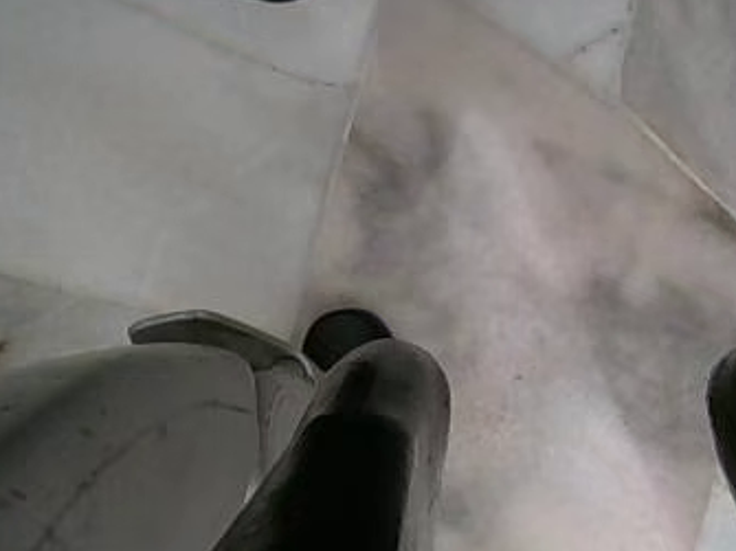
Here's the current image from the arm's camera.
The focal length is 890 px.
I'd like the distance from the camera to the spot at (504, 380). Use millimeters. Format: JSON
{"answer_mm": 617}
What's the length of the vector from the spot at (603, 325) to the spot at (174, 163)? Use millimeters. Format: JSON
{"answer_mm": 320}
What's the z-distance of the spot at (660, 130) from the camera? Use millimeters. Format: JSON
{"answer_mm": 614}
